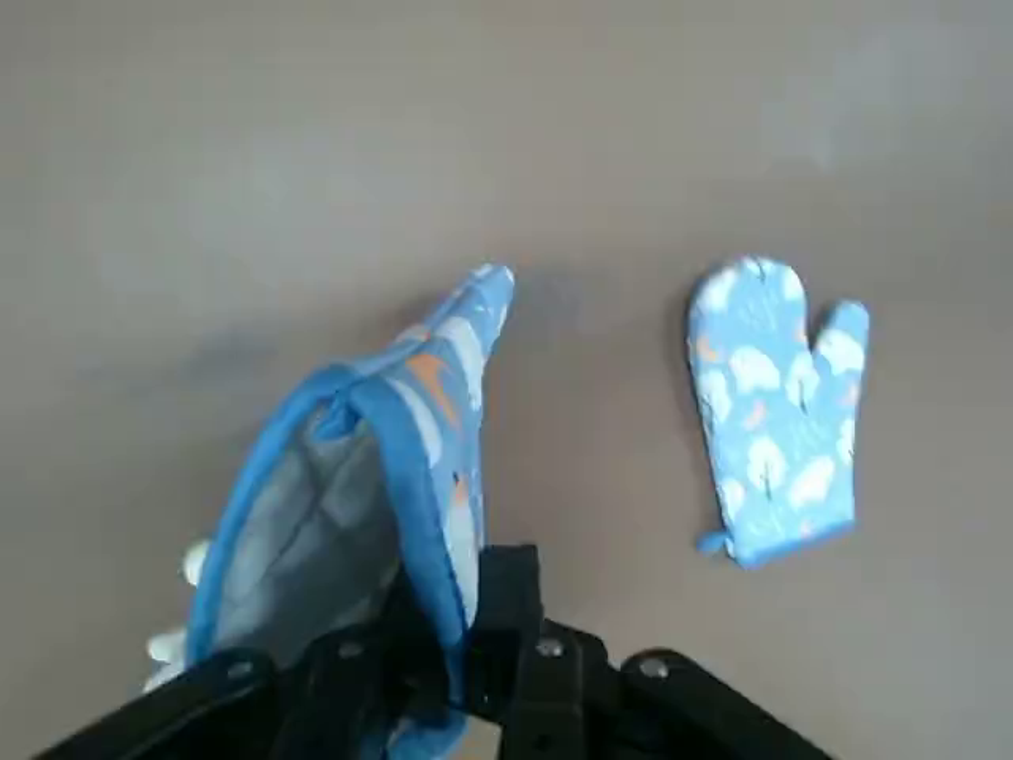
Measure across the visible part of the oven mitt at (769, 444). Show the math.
Actual size ≈ 25.9 cm
Edge pixels: (760, 562), (783, 264)
Apparent size = sqrt((783 - 760)^2 + (562 - 264)^2) = 299 px
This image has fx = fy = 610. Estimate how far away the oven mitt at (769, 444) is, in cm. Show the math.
Distance = focal length * actual size / apparent size = 610 * 25.9 / 299 = 52.8 cm
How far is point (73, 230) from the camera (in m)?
0.372
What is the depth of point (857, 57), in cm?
48.6
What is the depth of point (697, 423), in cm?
51.5
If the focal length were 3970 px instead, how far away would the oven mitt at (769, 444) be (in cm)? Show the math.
Distance = focal length * actual size / apparent size = 3970 * 25.9 / 299 = 343.9 cm
